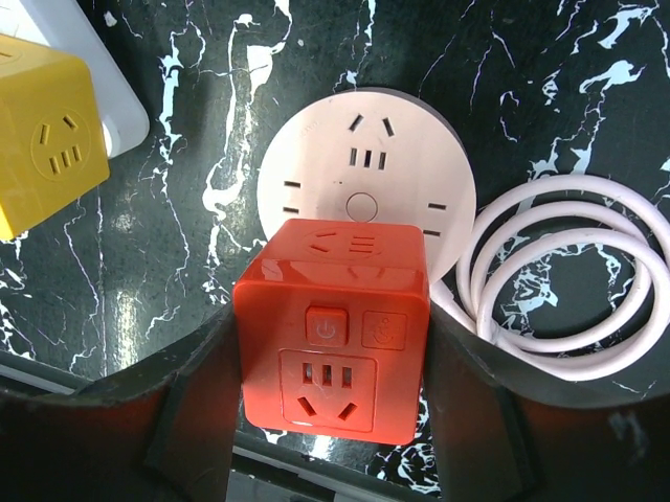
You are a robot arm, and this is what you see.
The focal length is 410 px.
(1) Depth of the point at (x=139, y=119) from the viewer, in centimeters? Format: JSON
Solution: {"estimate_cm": 20.9}
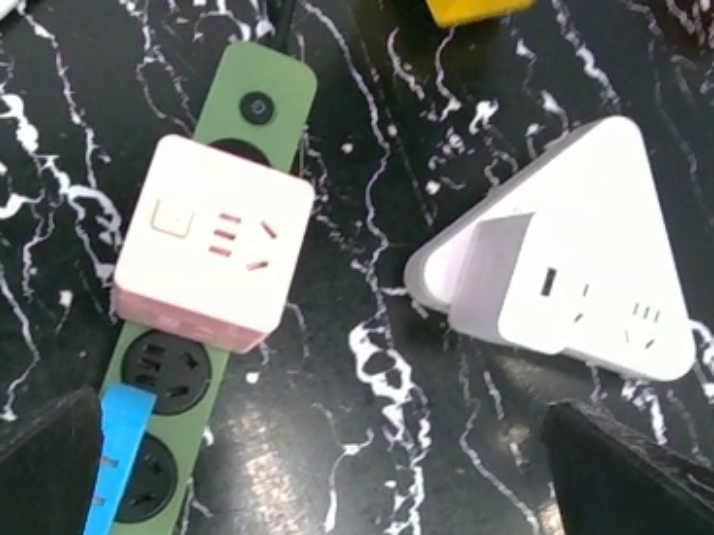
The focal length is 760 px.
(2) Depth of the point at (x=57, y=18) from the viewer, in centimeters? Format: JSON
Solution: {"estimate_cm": 36.0}
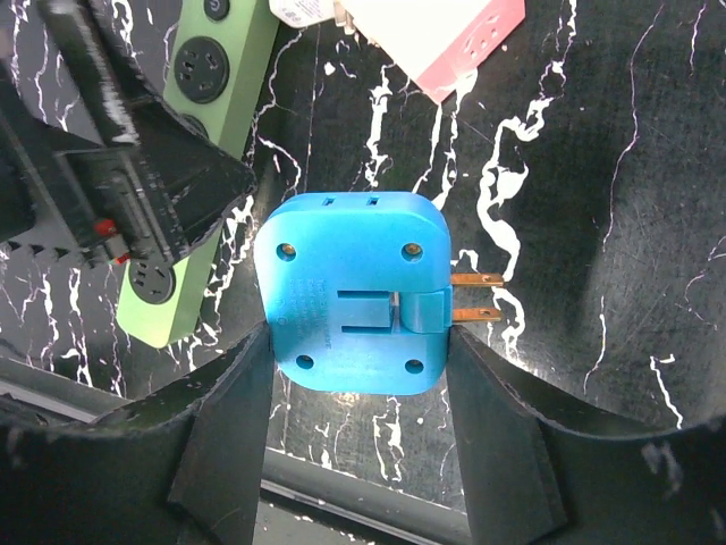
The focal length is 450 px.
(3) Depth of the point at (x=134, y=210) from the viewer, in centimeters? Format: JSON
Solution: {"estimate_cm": 17.6}
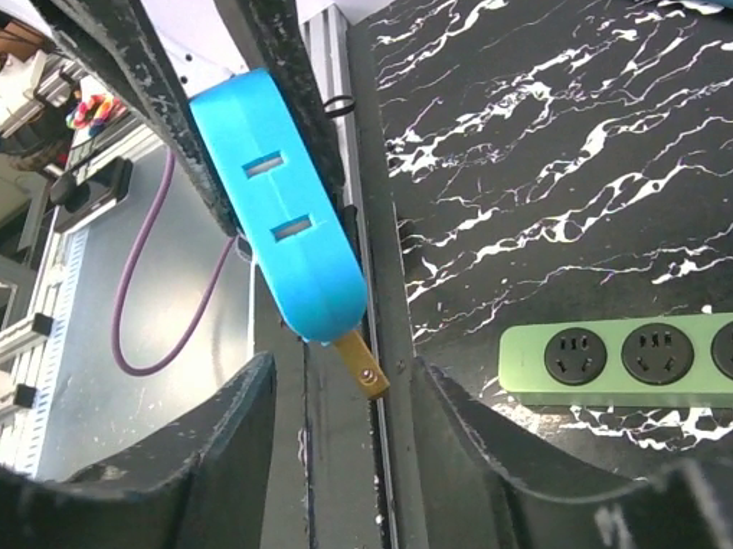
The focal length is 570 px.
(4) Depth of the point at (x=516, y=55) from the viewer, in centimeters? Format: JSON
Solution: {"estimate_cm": 52.3}
